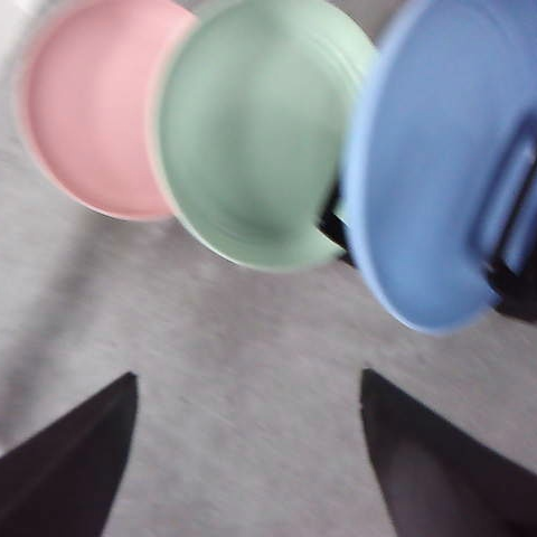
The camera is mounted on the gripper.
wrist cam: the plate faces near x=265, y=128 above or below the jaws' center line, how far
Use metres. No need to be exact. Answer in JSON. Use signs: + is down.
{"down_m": -0.03}
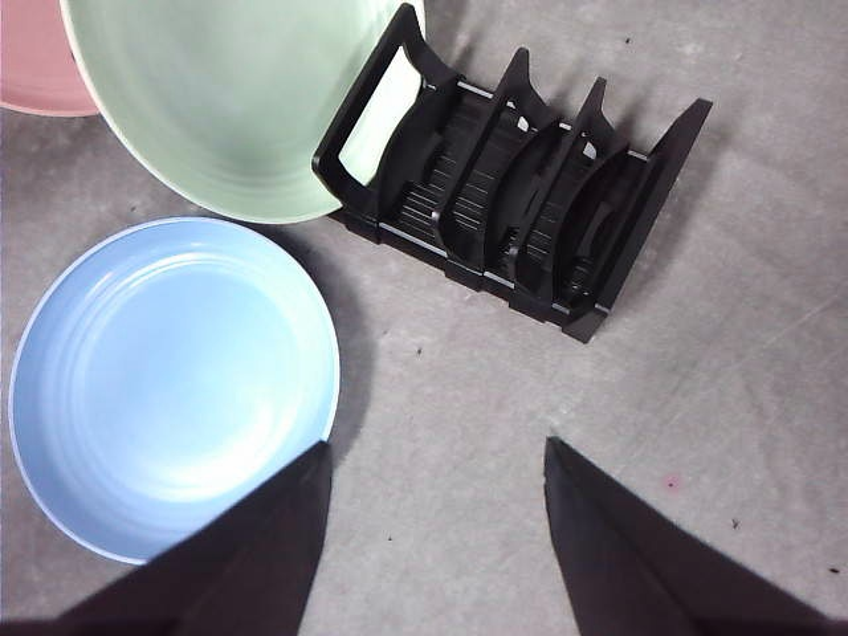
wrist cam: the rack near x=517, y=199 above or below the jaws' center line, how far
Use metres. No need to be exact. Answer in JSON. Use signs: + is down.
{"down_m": -0.01}
